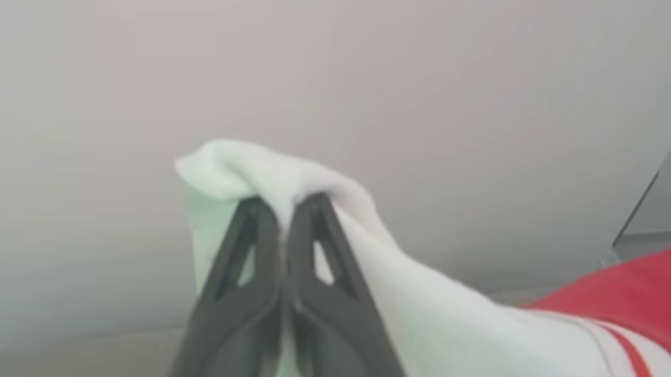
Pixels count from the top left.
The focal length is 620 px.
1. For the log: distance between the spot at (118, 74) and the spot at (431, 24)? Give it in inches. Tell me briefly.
The estimated distance from the spot at (431, 24) to the spot at (118, 74) is 10.6 in.
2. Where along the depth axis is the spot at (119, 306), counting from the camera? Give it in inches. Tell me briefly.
The camera sees the spot at (119, 306) at a depth of 27.1 in.
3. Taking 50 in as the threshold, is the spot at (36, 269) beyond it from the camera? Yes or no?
no
